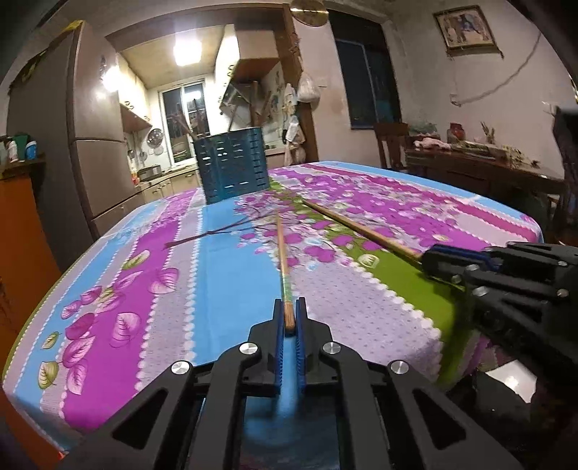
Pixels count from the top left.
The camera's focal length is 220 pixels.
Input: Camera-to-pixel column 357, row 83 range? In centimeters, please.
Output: Approx. 157.5 cm.
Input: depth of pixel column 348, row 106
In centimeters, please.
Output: Approx. 160.1 cm.
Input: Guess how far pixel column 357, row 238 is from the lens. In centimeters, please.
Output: Approx. 21.8 cm.
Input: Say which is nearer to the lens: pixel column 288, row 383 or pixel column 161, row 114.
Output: Pixel column 288, row 383.
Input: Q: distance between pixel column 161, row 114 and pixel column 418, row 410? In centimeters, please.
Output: Approx. 406.2 cm.
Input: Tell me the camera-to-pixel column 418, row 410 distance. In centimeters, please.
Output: Approx. 4.2 cm.
